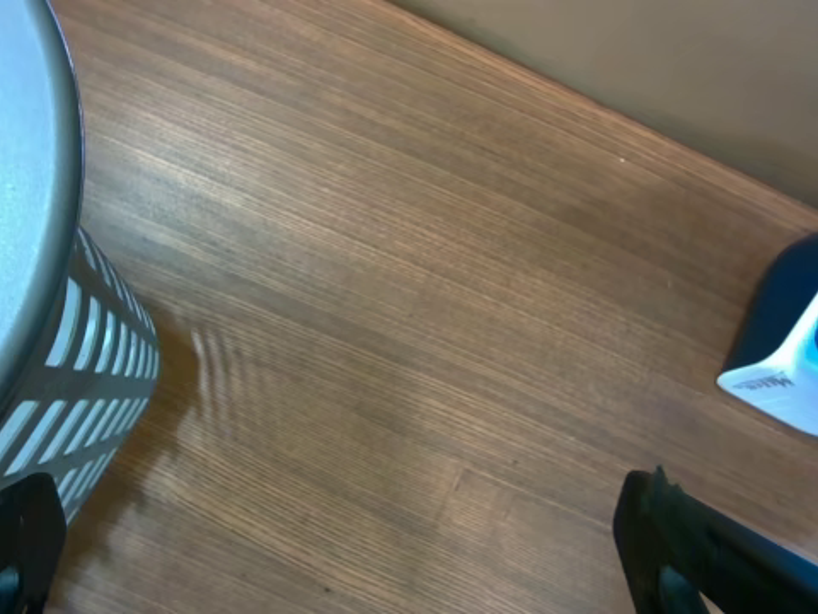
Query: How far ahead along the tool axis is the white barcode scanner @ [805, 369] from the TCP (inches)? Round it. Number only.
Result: 8
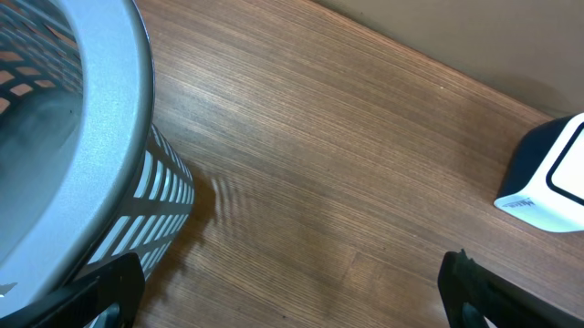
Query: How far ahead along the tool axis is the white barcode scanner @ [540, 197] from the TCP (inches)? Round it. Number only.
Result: 8
